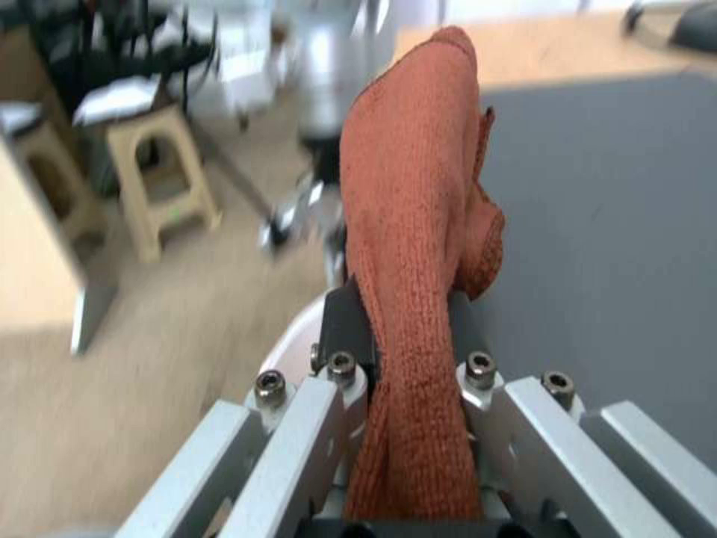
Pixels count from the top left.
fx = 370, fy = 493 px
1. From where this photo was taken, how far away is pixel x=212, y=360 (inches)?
about 47.4 inches
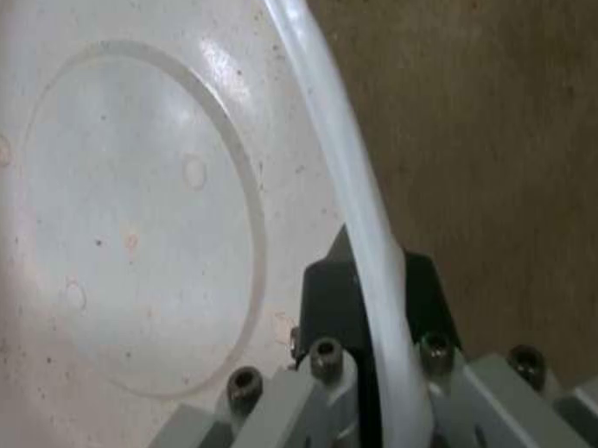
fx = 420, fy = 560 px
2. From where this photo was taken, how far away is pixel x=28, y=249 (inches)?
about 7.3 inches
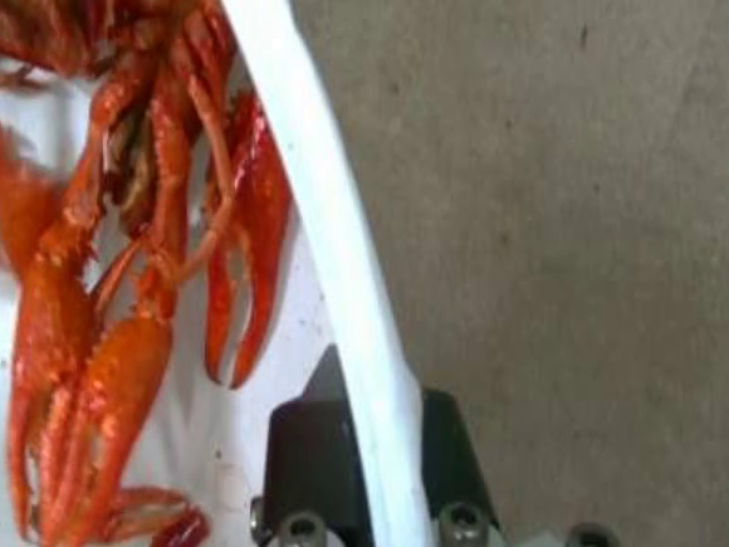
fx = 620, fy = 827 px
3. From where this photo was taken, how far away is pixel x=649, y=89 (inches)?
about 26.6 inches
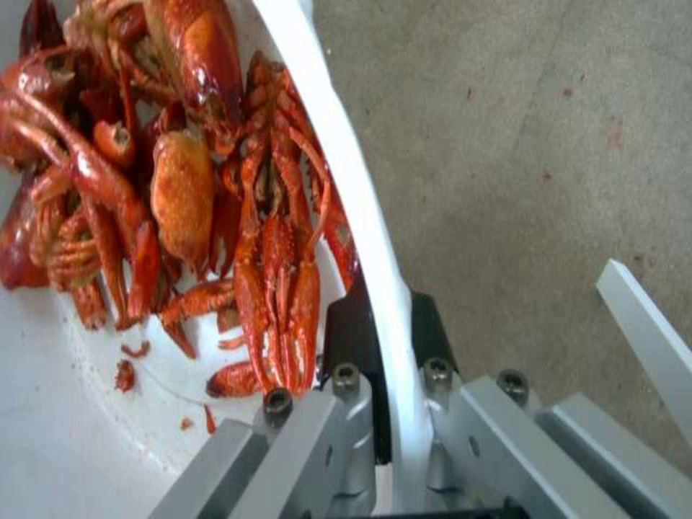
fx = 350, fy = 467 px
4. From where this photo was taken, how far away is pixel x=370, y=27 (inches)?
about 27.0 inches
